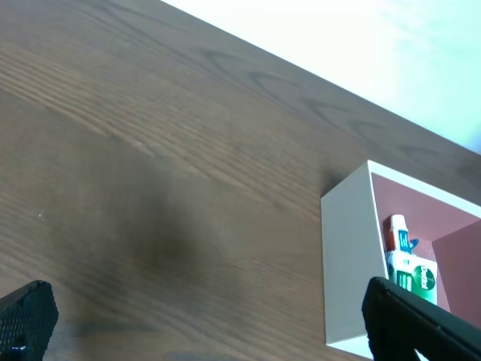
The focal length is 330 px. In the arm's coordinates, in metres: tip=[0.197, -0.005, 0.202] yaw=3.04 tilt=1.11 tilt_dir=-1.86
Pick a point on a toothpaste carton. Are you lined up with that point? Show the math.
Toothpaste carton: pixel (412, 270)
Going straight down, the gripper lands: below the picture
Error right in the picture ≈ 0.319 m
Error up in the picture ≈ 0.107 m
Picture right, in the arm's axes = (cos(yaw), sin(yaw)) = (cos(3.04), sin(3.04)) = (-0.995, 0.101)
Picture up, in the arm's axes = (-sin(yaw), cos(yaw)) = (-0.101, -0.995)
Move = error right × picture right + error up × picture up = 0.319 × (-0.995, 0.101) + 0.107 × (-0.101, -0.995) = (-0.328, -0.074) m
Target = tip + move = (0.197, -0.005) + (-0.328, -0.074) = (-0.131, -0.079) m
Distance to move = √((-0.328)² + (-0.074)²) = 0.336 m
Lined up (within 0.02 m)? 0.336 ≥ 0.02, so no
